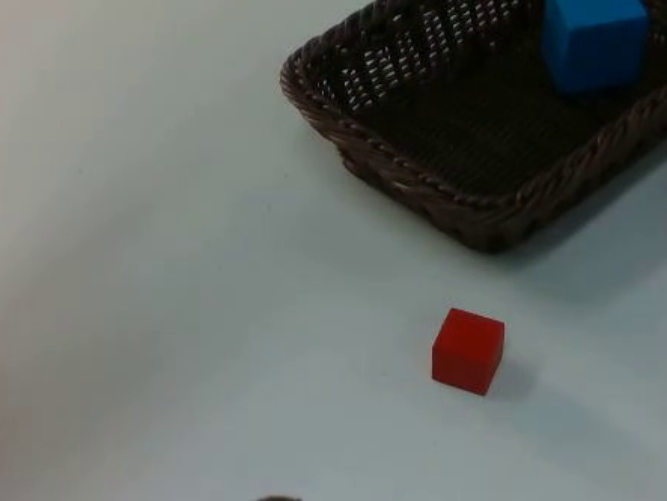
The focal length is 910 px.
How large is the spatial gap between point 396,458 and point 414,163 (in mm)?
160

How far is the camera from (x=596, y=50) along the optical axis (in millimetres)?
581

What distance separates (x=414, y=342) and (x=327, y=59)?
0.19 meters

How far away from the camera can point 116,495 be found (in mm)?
440

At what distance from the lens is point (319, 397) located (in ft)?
1.54

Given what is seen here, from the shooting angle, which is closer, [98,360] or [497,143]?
[98,360]

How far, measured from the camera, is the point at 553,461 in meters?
0.43

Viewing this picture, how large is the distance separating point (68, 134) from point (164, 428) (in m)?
0.26

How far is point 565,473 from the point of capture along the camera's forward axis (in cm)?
43.0

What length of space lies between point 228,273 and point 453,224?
0.13 metres

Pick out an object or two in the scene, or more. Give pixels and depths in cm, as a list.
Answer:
- red block (469, 351): 45.1 cm
- basket (390, 173): 50.7 cm
- large blue block (596, 30): 57.0 cm

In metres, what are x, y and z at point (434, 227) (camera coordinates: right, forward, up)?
(0.061, 0.552, 0.014)

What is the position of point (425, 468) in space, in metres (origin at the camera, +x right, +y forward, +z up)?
(0.044, 0.436, -0.105)

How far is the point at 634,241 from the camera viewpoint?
533 mm

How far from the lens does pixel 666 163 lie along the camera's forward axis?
578mm

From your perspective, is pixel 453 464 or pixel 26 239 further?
pixel 26 239

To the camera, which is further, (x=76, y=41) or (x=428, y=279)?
(x=76, y=41)

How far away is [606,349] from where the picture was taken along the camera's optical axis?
0.48m
